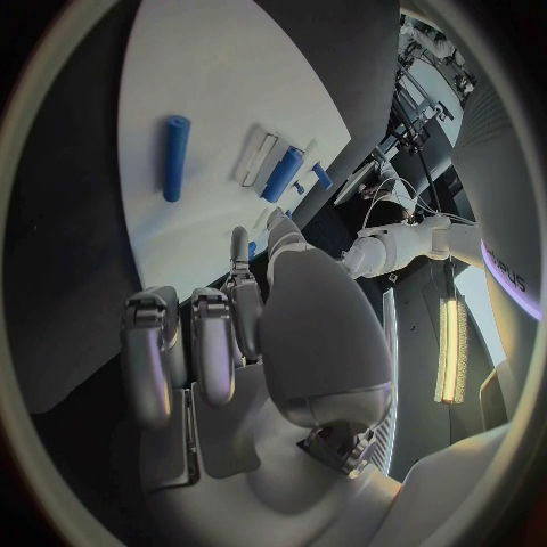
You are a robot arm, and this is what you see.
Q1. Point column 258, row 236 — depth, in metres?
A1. approximately 0.362 metres

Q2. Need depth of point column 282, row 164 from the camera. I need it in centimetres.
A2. approximately 14.9 centimetres

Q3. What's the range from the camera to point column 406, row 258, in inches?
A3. approximately 12.9 inches

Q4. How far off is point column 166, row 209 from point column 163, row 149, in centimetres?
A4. approximately 5.0 centimetres

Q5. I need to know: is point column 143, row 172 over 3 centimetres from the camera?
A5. yes

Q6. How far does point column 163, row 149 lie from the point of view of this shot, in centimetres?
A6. approximately 7.4 centimetres

